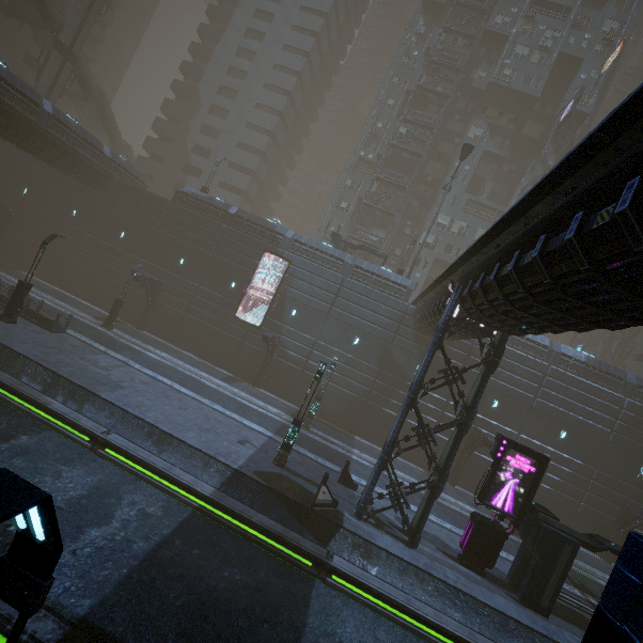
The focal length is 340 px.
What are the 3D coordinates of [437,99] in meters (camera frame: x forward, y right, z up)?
(42.65, 14.57, 27.79)

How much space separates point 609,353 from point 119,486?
1996 inches

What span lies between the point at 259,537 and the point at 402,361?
19056 mm

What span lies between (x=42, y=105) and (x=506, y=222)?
33.0 meters

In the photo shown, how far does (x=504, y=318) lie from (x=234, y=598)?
12.5 meters

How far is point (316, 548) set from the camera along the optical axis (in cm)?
1266

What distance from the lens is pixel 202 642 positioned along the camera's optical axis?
845 centimetres

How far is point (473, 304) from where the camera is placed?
1283 cm

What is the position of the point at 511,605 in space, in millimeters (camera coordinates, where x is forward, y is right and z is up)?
(13946, 7804, -11652)

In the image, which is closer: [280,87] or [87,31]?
[87,31]

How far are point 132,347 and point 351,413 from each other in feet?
58.6

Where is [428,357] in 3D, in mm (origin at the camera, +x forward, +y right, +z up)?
(15366, 4860, -1612)

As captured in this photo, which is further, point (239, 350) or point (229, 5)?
point (229, 5)

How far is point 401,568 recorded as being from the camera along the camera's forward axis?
13656 millimetres

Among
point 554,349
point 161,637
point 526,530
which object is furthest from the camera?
point 554,349

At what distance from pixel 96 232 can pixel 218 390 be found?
21.6m

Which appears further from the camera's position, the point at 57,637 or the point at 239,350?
the point at 239,350

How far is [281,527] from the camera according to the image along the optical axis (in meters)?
13.0

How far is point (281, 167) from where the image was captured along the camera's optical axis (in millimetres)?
53677

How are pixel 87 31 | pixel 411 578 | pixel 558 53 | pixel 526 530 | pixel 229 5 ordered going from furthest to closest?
pixel 229 5 > pixel 558 53 > pixel 87 31 > pixel 526 530 > pixel 411 578

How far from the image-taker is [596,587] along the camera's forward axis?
64.3 feet

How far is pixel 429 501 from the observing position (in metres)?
15.0

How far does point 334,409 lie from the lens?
95.7ft
